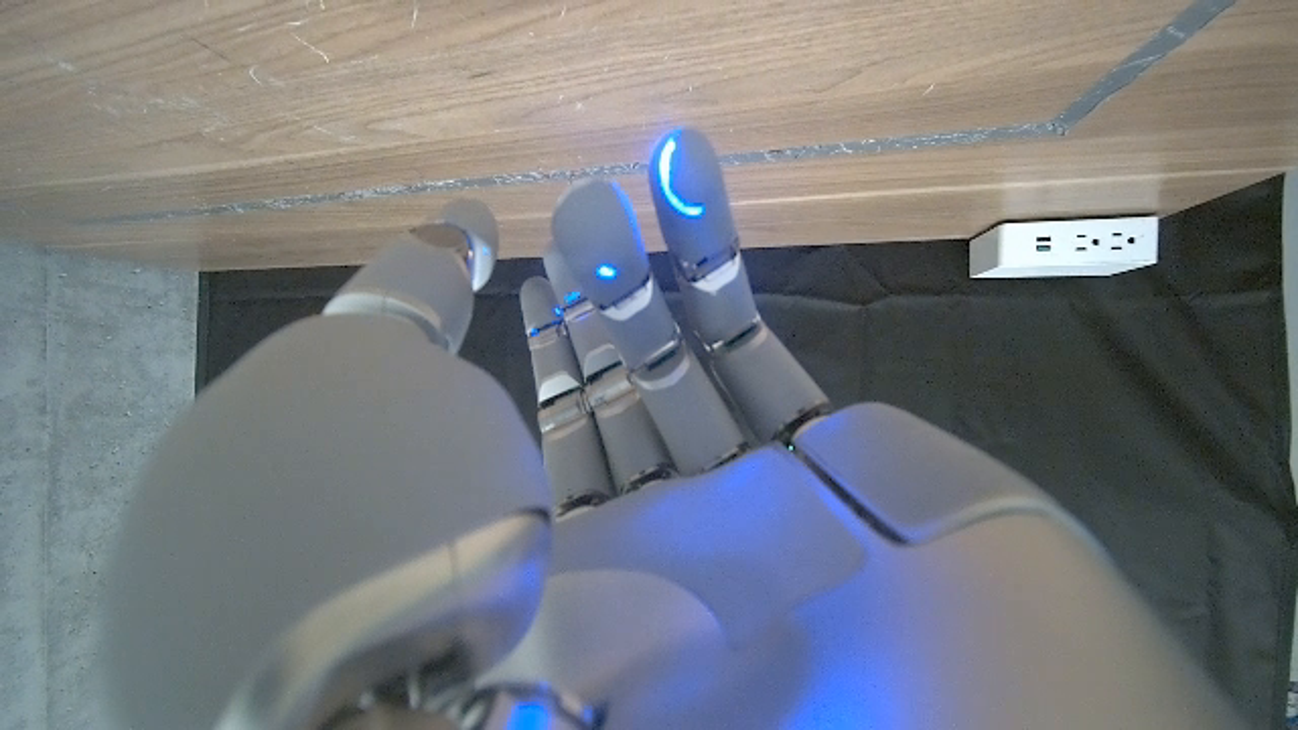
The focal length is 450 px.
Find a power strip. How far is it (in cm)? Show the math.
Position in the image: (1092, 246)
Edges: (1062, 222), (1065, 274)
Span in pixels = √((1065 − 1062)² + (274 − 222)²) = 52 px
Physical span ≈ 5.3 cm
Depth = focal length × physical span / span in pixels = 450 × 5.3 / 52 = 45.9 cm
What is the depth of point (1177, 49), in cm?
23.2
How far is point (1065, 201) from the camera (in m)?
0.43
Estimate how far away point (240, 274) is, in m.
0.84
